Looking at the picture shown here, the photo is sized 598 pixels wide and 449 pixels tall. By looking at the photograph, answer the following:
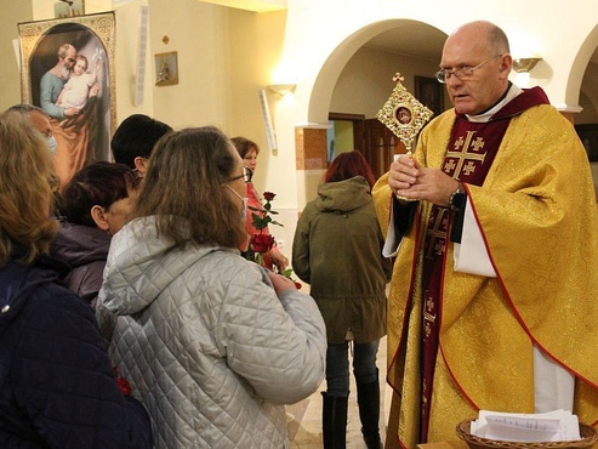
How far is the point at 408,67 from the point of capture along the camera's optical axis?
12.7m

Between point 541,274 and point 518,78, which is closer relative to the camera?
point 541,274

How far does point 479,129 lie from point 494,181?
21 centimetres

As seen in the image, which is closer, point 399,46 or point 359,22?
point 359,22

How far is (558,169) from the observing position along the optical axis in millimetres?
2306

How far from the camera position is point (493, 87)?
2475 mm

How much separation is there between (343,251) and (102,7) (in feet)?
14.5

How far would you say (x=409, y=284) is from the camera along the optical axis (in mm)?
2624

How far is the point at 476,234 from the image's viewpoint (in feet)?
7.41

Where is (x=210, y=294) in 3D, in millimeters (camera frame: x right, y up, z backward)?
(-193, -152, -1659)

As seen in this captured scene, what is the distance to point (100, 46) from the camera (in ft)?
19.8

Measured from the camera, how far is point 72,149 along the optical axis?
658 centimetres

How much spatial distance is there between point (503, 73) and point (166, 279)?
1.38m

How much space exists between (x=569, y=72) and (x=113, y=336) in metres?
6.76

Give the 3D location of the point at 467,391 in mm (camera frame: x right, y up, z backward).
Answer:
(538, -532, -2435)

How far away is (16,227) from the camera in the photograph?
1369mm

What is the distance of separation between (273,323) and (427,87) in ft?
39.6

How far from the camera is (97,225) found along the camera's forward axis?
91.4 inches

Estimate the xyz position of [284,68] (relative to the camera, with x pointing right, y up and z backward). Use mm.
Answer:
(-177, 1897, -9272)

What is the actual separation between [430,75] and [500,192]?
37.7 feet

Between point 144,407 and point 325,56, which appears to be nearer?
point 144,407

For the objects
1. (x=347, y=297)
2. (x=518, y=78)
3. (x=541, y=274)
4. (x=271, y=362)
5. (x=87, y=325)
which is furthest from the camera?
(x=518, y=78)

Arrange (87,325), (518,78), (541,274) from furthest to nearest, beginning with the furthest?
(518,78) > (541,274) > (87,325)
